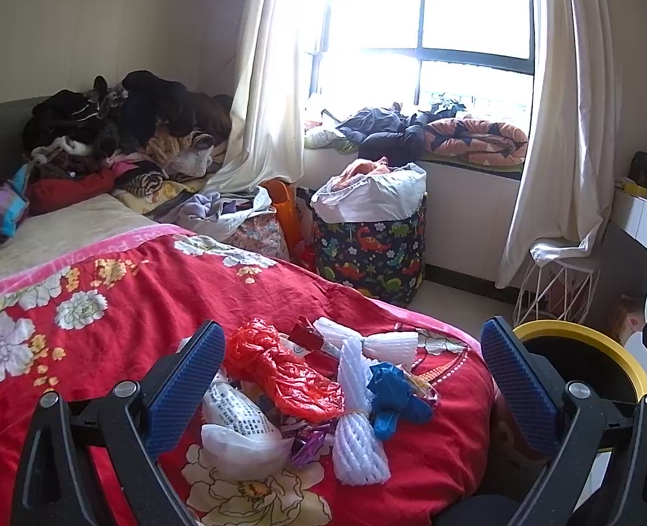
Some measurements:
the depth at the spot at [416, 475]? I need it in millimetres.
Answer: 233 millimetres or so.
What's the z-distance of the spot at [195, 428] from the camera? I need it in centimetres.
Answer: The depth is 24.1 centimetres.
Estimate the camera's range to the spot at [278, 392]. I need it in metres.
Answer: Maybe 0.253 metres.
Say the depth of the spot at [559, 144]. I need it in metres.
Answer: Roughly 0.957 metres.
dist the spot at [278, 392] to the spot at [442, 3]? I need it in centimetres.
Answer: roughly 257.7 centimetres
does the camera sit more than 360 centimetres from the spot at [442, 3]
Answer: No
